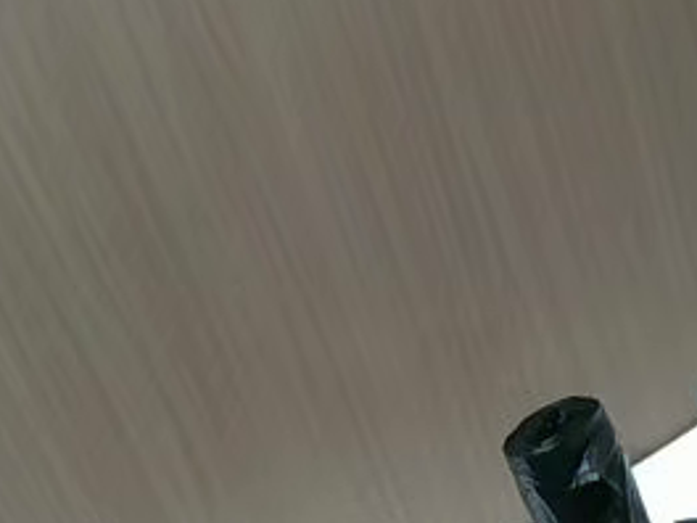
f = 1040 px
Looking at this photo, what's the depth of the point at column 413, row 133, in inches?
Maybe 22.3 inches.
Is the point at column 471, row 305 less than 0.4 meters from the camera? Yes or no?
no
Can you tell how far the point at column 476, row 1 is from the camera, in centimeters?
Close to 56.8 centimeters.
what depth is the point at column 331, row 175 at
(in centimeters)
Depth: 55.4 centimeters.
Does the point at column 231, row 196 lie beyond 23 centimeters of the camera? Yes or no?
yes
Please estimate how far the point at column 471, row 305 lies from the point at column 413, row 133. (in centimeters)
Somewhere around 10.6 centimeters.
